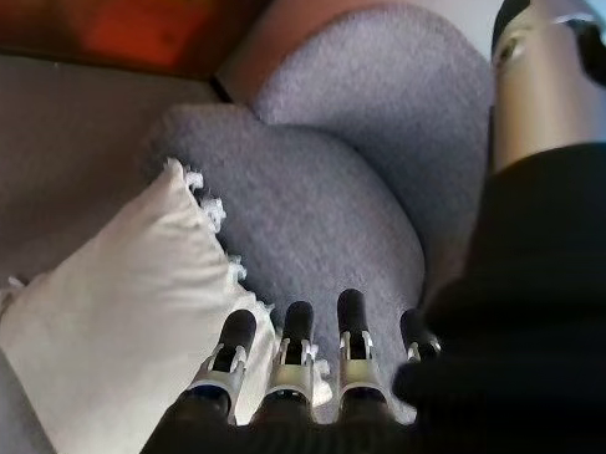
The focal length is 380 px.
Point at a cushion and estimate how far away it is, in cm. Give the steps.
Pixel: (127, 321)
Edges: (32, 409), (232, 261)
Size in pixels = √((232 − 32)² + (409 − 261)²) = 249 px
Actual size ≈ 32.2 cm
Depth = focal length × actual size / size in pixels = 380 × 32.2 / 249 = 49.1 cm
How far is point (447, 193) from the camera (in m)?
0.958
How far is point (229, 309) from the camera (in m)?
0.498
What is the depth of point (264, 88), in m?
0.679
